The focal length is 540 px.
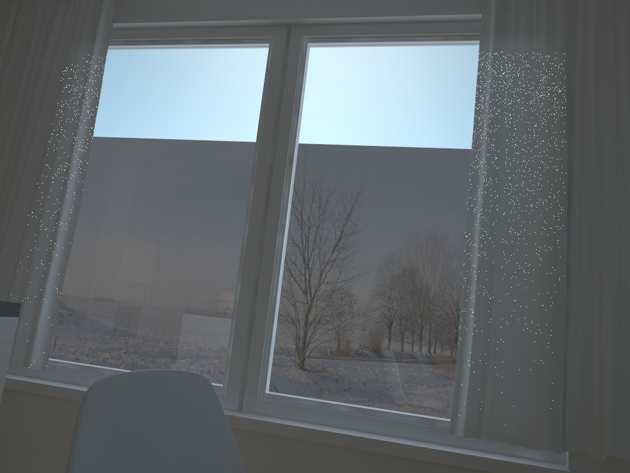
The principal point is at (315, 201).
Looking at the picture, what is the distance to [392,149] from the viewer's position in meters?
2.60

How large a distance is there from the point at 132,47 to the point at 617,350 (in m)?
2.80

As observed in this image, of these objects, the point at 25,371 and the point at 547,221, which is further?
the point at 25,371

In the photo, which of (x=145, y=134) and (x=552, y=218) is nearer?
(x=552, y=218)

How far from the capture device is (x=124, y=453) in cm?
79

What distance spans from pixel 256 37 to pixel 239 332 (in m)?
1.52

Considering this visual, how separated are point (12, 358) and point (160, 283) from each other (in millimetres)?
749

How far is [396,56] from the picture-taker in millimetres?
2704

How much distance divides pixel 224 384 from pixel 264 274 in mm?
535

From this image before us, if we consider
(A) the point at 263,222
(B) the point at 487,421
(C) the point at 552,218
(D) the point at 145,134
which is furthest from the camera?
(D) the point at 145,134

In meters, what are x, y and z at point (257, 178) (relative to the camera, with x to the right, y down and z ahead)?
(-0.28, -0.11, 2.69)

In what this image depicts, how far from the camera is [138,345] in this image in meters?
2.68

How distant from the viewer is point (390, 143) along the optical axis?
261 cm

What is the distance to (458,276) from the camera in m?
2.41

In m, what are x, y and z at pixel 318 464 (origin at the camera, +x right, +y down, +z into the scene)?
(0.01, 1.10, 2.28)

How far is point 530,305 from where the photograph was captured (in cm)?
214

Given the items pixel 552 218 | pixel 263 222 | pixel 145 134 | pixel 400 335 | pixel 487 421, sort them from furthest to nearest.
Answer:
1. pixel 145 134
2. pixel 263 222
3. pixel 400 335
4. pixel 552 218
5. pixel 487 421

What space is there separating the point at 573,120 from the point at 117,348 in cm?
237

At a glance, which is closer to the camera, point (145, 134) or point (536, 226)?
point (536, 226)

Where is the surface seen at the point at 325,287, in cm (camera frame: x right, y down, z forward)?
(5, 40, 253)

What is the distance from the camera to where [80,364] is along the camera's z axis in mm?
2730

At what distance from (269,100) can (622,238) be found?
1.71 meters

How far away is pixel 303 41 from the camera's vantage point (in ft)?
9.27
